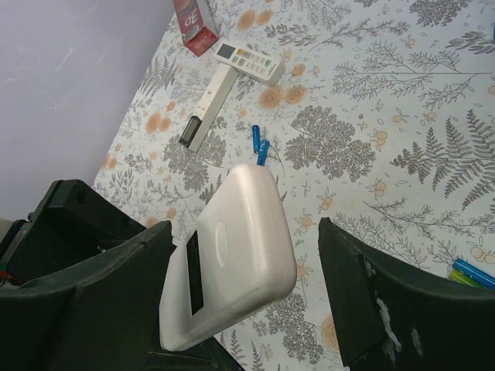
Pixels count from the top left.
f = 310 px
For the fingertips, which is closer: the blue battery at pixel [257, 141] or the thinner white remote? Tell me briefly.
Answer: The blue battery.
